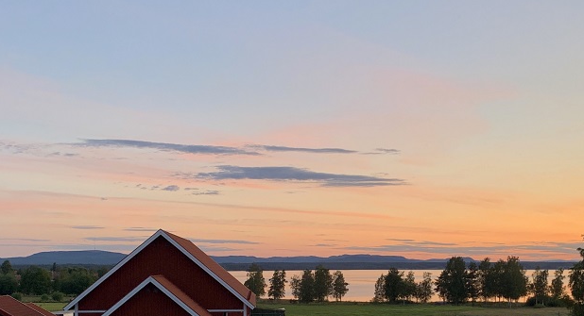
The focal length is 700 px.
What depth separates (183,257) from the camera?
34.4 meters

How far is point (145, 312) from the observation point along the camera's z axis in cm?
3062

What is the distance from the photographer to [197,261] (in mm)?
34138

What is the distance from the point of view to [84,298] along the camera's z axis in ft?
109

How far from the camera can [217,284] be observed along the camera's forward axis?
34.4m

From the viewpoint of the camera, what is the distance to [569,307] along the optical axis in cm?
5717

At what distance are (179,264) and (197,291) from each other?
5.32 feet

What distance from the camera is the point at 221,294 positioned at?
34.2m

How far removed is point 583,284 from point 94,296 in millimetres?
39137

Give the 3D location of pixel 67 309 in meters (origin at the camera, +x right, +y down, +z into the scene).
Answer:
(-10.52, 7.14, 32.87)

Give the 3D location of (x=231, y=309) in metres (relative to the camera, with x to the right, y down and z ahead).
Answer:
(-2.93, 7.42, 34.09)

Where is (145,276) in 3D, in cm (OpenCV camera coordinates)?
(-713, 579, 3408)

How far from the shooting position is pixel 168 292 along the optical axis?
30400 millimetres

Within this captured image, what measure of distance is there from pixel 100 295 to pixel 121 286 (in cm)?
105

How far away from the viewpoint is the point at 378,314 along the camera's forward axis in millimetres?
74732
